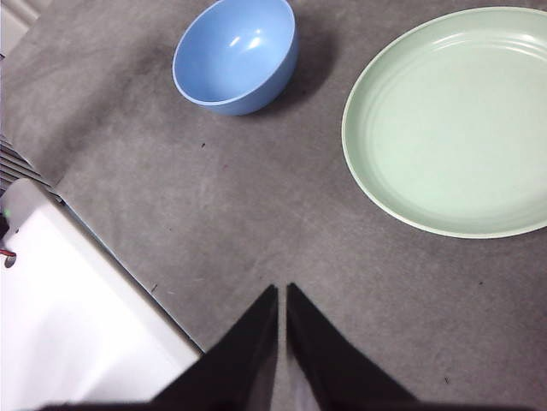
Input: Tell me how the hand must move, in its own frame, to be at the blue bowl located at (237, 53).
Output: Left 5 centimetres, up 7 centimetres and forward 38 centimetres.
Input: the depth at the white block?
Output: 41 centimetres.
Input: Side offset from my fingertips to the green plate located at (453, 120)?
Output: Right 15 centimetres.
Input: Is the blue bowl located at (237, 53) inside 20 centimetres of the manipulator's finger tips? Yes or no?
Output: No.
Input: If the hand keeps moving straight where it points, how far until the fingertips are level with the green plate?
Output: 23 centimetres.
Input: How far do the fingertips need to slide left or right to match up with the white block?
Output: Left 21 centimetres.
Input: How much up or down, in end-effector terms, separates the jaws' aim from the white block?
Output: Down 19 centimetres.
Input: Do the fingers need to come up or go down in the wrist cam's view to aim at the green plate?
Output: Up.
